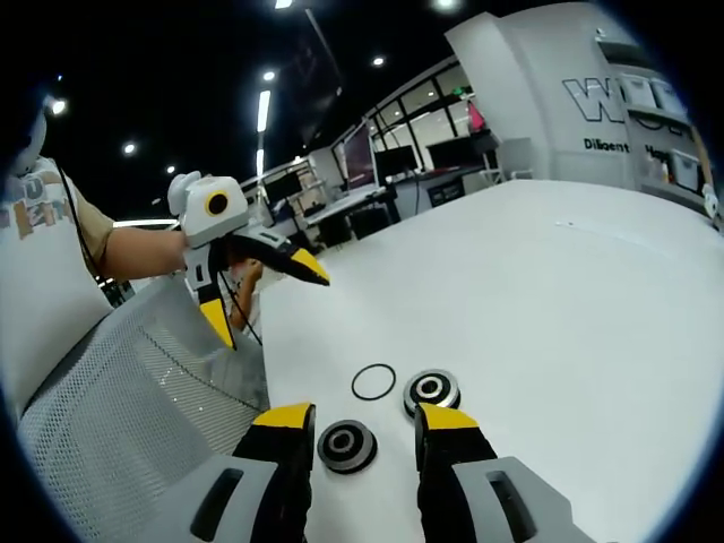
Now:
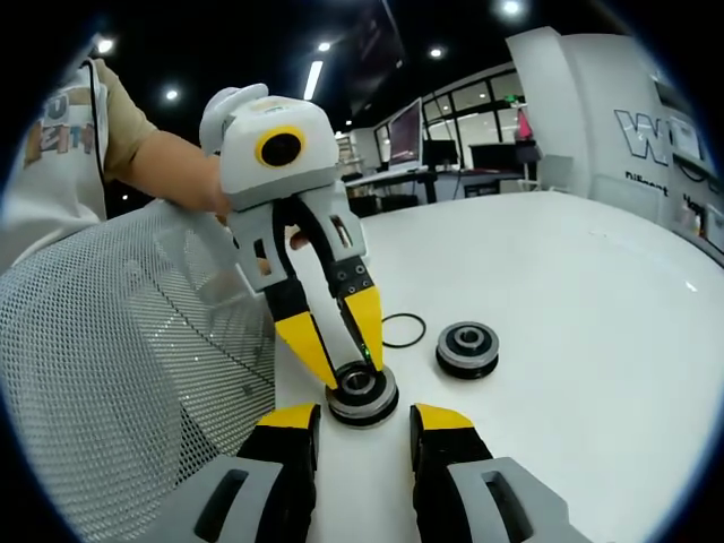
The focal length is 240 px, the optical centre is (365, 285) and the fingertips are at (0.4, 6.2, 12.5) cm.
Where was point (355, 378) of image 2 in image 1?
[338, 438]
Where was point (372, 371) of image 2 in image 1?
[351, 430]
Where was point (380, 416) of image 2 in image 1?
[363, 465]
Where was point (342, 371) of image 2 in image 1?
[327, 432]
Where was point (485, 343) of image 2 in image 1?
[444, 390]
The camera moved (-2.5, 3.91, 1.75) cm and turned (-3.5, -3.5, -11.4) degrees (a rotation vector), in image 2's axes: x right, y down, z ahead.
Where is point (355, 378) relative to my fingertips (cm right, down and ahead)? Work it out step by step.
Same point in image 1: (338, 438)
Lens distortion: too large to triangulate
Estimated depth ≈ 13.2 cm
Right of the camera ≈ -0.5 cm
Down from the camera ≈ 5.4 cm
Offset = (right, down, depth) − fingertips = (-0.5, 5.4, 13.2) − (0.4, 6.2, 12.5) = (-0.9, -0.8, 0.7) cm
Between the fingers? maybe
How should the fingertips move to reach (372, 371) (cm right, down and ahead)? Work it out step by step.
Same point in image 1: (351, 430)
Lens distortion: too large to triangulate
Estimated depth ≈ 13.4 cm
Right of the camera ≈ 0.4 cm
Down from the camera ≈ 5.0 cm
Offset = (right, down, depth) − fingertips = (0.4, 5.0, 13.4) − (0.4, 6.2, 12.5) = (0.0, -1.2, 0.9) cm
Between the fingers? maybe
